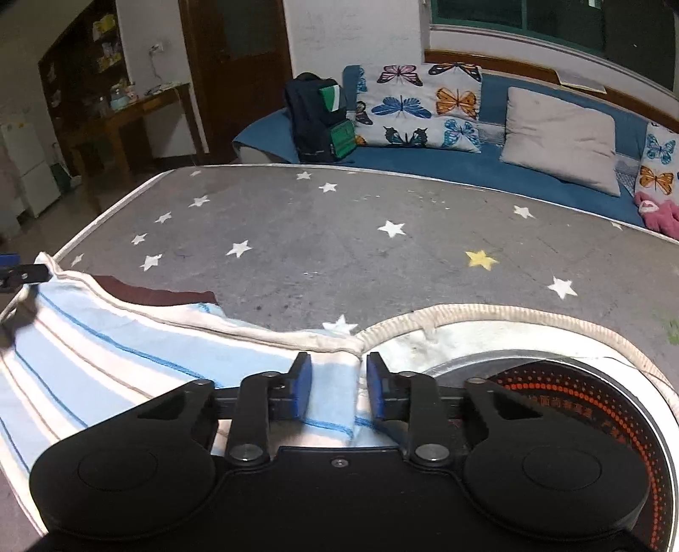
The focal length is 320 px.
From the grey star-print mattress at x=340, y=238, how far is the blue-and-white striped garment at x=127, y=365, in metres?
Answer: about 0.199 metres
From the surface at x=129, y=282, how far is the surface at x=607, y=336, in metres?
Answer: about 0.409 metres
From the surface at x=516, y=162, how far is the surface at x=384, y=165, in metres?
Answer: about 0.590 metres
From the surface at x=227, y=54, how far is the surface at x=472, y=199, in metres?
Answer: about 2.468 metres
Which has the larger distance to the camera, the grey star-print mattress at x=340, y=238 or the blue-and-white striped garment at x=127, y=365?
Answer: the grey star-print mattress
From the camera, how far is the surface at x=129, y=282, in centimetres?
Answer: about 26.1 centimetres
